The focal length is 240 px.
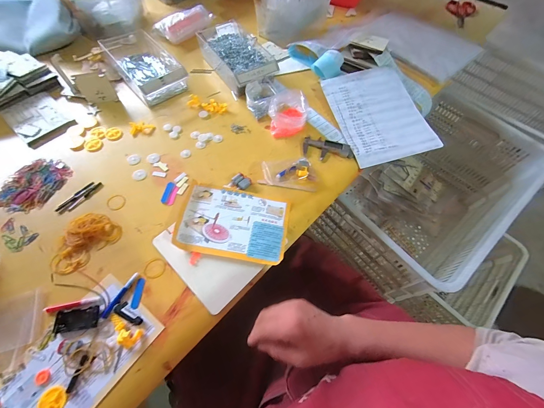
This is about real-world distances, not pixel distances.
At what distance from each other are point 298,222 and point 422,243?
679mm

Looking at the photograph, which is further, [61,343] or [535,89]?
[535,89]

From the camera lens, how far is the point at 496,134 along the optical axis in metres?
0.811

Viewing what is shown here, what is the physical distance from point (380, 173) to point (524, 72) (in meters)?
0.743

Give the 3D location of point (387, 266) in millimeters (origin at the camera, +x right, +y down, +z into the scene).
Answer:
(296, 162, 622)

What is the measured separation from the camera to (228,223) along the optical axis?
457 millimetres

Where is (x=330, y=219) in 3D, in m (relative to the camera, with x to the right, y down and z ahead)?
(0.172, 0.047, 0.713)

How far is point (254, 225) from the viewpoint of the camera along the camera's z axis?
0.459 metres

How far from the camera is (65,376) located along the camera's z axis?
0.342 meters

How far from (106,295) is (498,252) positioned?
1303mm

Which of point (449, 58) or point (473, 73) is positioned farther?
point (473, 73)

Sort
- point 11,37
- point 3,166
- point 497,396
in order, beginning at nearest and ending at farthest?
point 497,396, point 3,166, point 11,37

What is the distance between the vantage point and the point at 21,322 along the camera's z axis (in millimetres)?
375

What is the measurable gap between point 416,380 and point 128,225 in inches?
19.26

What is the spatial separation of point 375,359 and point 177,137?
564mm

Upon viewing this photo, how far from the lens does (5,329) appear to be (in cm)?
37.1

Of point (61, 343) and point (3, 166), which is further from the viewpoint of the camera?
point (3, 166)

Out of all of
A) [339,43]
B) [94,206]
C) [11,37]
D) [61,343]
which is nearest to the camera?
[61,343]

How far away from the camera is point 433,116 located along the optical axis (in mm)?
957

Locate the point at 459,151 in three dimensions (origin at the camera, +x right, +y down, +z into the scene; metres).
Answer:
(0.733, -0.205, 0.947)

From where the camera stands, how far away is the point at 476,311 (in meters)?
0.879

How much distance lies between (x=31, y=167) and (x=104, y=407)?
493 millimetres

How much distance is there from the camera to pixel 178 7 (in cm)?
92.6
